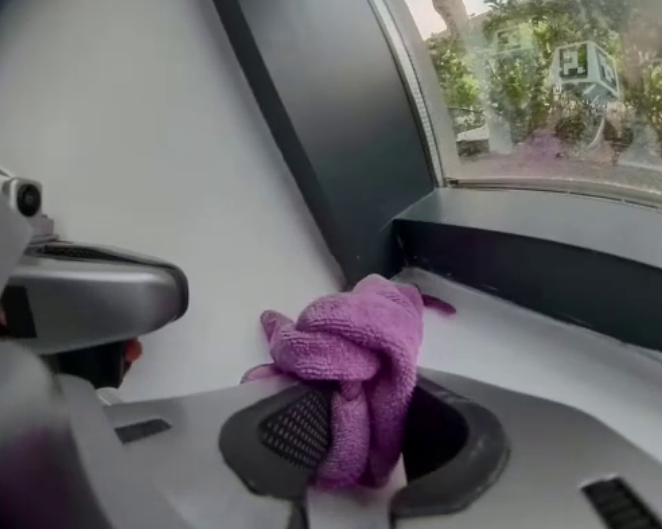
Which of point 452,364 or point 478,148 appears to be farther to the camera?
point 478,148

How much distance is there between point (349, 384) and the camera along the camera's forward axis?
7.4cm

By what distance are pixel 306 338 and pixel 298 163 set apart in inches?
4.66

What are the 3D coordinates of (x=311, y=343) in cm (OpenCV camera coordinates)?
(-0.8, 3.1, 7.9)

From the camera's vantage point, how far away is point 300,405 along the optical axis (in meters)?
0.071

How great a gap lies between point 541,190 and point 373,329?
0.535 ft

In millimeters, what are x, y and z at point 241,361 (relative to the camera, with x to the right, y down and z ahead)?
(-87, 90, 181)

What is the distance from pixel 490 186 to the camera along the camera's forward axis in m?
0.138

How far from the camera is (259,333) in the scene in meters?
0.184

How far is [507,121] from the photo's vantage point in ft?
0.359

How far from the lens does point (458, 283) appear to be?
13.8 cm

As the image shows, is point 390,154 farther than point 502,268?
Yes

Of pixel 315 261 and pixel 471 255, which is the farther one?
pixel 315 261

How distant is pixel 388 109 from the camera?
136 millimetres

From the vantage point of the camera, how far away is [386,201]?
0.518ft

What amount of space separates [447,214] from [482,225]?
0.032 metres

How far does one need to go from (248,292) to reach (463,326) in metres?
0.168

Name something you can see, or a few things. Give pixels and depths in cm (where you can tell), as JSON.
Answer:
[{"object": "cloth", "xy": [342, 364], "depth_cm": 7.3}, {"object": "dark rail", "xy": [585, 290]}]
